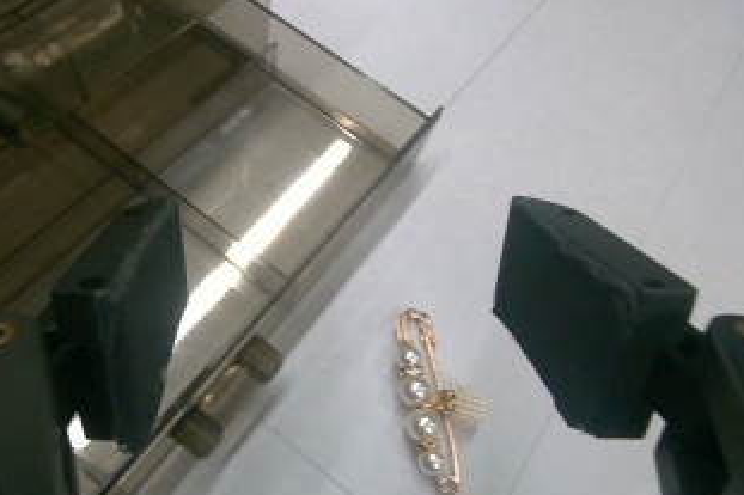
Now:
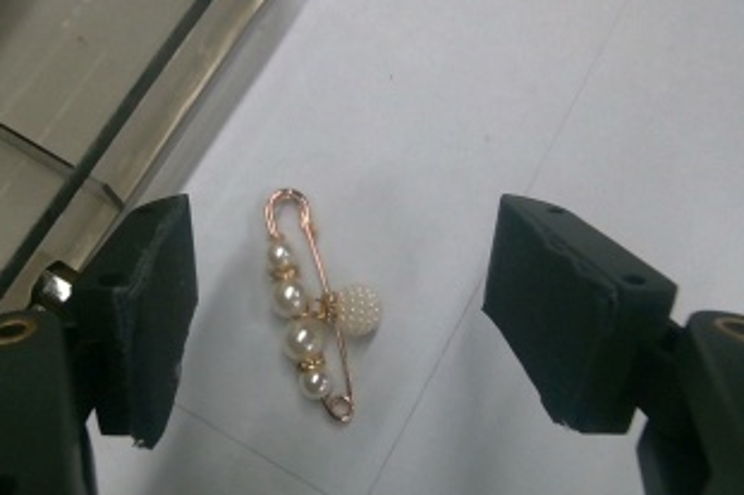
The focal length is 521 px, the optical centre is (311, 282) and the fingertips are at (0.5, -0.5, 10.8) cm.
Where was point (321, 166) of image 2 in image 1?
[438, 297]
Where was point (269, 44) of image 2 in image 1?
[401, 205]
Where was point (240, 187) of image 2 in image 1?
[376, 304]
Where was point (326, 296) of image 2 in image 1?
[443, 392]
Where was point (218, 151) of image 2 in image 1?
[360, 276]
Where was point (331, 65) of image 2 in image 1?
[446, 226]
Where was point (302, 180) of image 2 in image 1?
[424, 304]
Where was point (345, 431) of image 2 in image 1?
out of view
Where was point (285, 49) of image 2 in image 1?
[413, 210]
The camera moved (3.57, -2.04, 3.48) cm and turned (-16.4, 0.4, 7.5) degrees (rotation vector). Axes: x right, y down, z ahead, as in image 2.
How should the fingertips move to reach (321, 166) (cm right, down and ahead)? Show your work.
Match in image 1: (438, 297)
Lens distortion: small
Without the rotation = (438, 297) rotated by (16.4, -0.4, -7.5) degrees = (430, 128)
Shift in x = 430 - 321 = 109 px
Pixels from centre = 430 - 311 = 119 px
Depth = (focal length * move right - pixels from centre * move ahead) / shift = (521 * 3.57 - 119 * 3.48) / 109 = (1859.97 - 414.12) / 109 = 1445.85 / 109 = 13.3 cm
Right of the camera = (x - centre x) * depth / focal length = (321 - 311) * 13.3 / 521 = 0.3 cm
Down from the camera = (y - centre y) * depth / focal length = (166 - 282) * 13.3 / 521 = -3.0 cm
Offset = (right, down, depth) - fingertips = (0.3, -3.0, 13.3) - (0.5, -0.5, 10.8) = (-0.2, -2.5, 2.5) cm
Would closing now pinch that exact spot? no
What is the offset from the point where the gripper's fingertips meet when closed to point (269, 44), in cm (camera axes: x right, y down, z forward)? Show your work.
Match in image 1: (401, 205)
Lens distortion: small
Without the rotation = (401, 205) rotated by (16.4, -0.4, -7.5) degrees = (383, 29)
Shift in x = 383 - 269 = 114 px
Pixels from centre = 383 - 311 = 72 px
Depth = (focal length * move right - pixels from centre * move ahead) / shift = (521 * 3.57 - 72 * 3.48) / 114 = (1859.97 - 250.56) / 114 = 1609.41 / 114 = 14.1 cm
Right of the camera = (x - centre x) * depth / focal length = (269 - 311) * 14.1 / 521 = -1.1 cm
Down from the camera = (y - centre y) * depth / focal length = (44 - 282) * 14.1 / 521 = -6.4 cm
Offset = (right, down, depth) - fingertips = (-1.1, -6.4, 14.1) - (0.5, -0.5, 10.8) = (-1.6, -5.9, 3.3) cm
Would closing now pinch that exact spot? no
